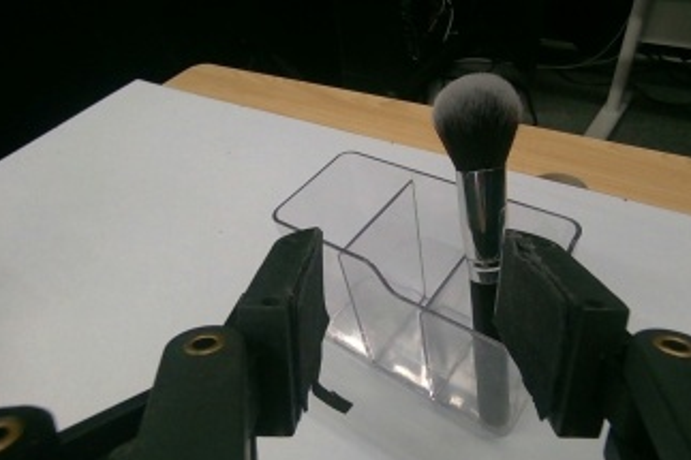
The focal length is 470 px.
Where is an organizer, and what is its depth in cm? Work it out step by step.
Position in the image: (384, 249)
Edges: (343, 155), (462, 421)
Size in pixels = √((462 - 343)² + (421 - 155)²) = 291 px
Real size ≈ 15.4 cm
Depth = focal length · real size / size in pixels = 470 · 15.4 / 291 = 24.9 cm
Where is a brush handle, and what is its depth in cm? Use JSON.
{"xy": [490, 358], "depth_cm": 18.3}
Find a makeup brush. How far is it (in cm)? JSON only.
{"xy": [478, 101], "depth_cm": 17.7}
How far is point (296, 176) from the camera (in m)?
0.416
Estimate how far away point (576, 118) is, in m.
1.635
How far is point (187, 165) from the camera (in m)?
0.455
